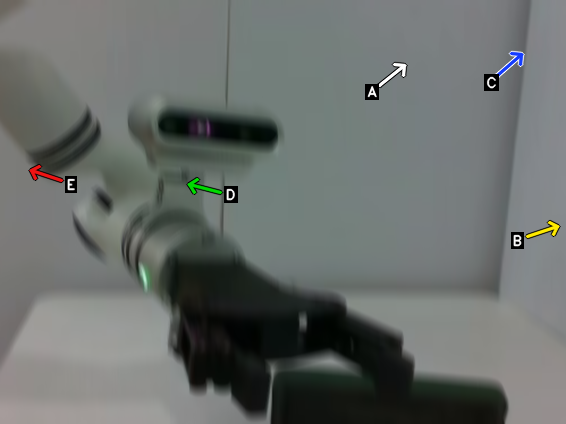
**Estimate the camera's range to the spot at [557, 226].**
Roughly 79.9 cm.

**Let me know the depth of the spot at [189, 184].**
The camera is 44.5 cm from the spot at [189, 184].

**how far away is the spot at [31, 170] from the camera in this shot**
It's roughly 81.3 cm from the lens.

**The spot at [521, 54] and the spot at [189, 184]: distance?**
About 57.5 cm, straight-line.

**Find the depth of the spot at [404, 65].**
The depth is 84.7 cm.

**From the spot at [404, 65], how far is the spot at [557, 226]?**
Close to 26.0 cm.

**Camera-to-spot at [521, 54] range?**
Estimated at 86.3 cm.

